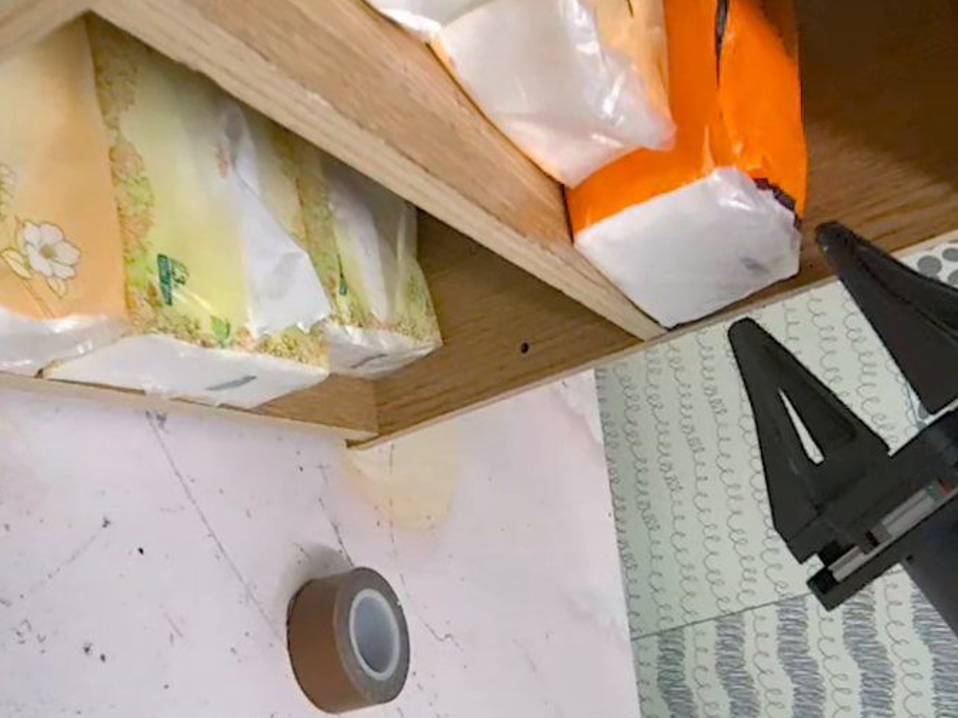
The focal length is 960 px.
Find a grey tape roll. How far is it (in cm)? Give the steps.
Position in the image: (351, 640)
Endpoints: (332, 574), (364, 708)
Size in the image = √((364 − 332)² + (708 − 574)²) = 138 px
Physical size ≈ 5.5 cm
Distance = focal length × physical size / size in the image = 960 × 5.5 / 138 = 38.3 cm
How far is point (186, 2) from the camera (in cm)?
15.9
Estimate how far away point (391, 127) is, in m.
0.219
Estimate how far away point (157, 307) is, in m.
0.294
